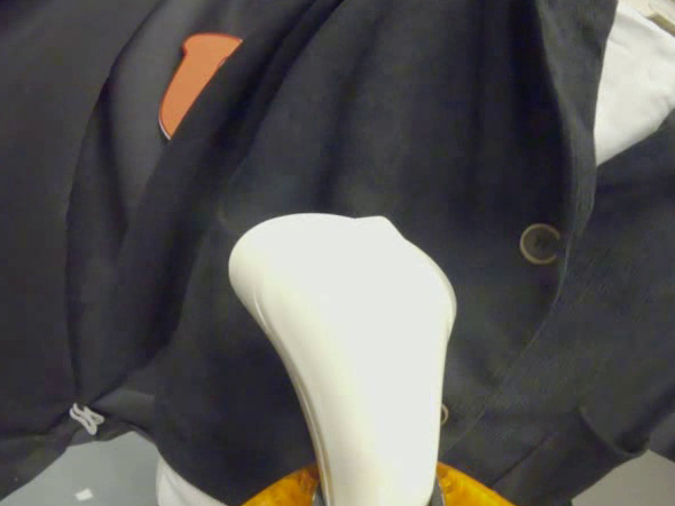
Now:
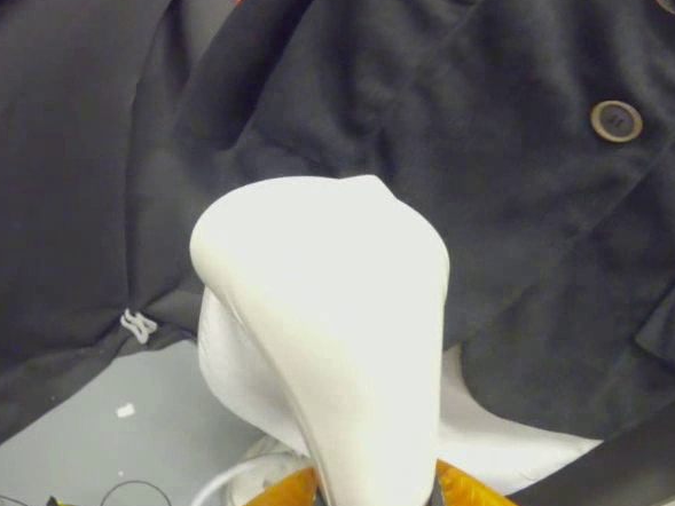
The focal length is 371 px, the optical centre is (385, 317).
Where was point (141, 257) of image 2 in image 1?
[85, 356]
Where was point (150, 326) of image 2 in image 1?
[98, 419]
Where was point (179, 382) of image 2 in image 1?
[128, 470]
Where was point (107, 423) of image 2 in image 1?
[69, 504]
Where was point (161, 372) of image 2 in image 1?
[111, 462]
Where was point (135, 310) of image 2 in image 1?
[83, 405]
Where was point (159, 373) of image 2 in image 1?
[111, 463]
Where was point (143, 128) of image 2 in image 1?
[79, 238]
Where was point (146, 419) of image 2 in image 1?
[104, 503]
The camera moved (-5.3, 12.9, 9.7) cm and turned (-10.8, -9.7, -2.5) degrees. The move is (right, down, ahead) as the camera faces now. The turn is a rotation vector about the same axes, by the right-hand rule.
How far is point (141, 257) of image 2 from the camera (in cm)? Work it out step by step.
Match in image 1: (85, 356)
Lens distortion: too large to triangulate
Depth by eye ≈ 89.3 cm
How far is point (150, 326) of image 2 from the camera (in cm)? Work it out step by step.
Match in image 1: (98, 419)
Lens distortion: too large to triangulate
Depth by eye ≈ 109.0 cm
